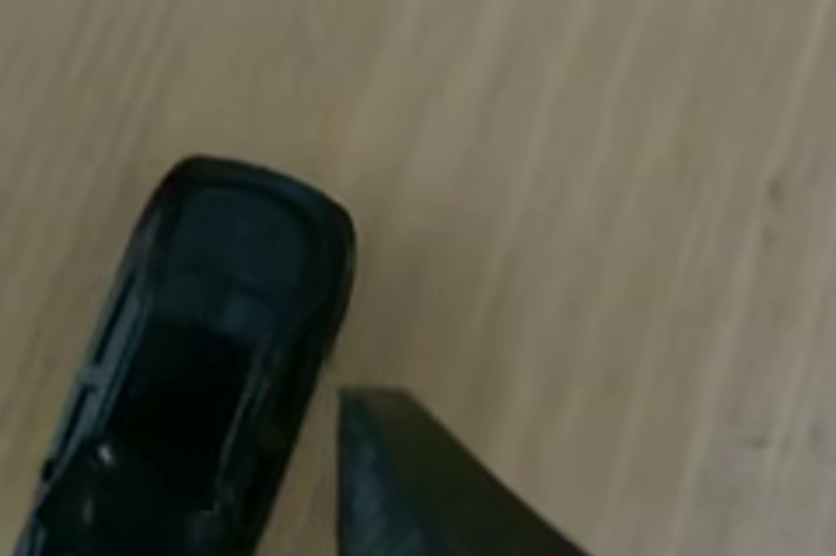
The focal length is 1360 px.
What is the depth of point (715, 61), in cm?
18.1
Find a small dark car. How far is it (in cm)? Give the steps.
Pixel: (162, 473)
Edges: (70, 402), (281, 478)
Size in the image = sqrt((281 - 70)^2 + (478 - 402)^2) = 224 px
True size: about 2.7 cm
Depth = focal length * true size / size in the image = 1360 * 2.7 / 224 = 16.4 cm
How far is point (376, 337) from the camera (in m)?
0.177
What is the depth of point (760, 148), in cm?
17.8
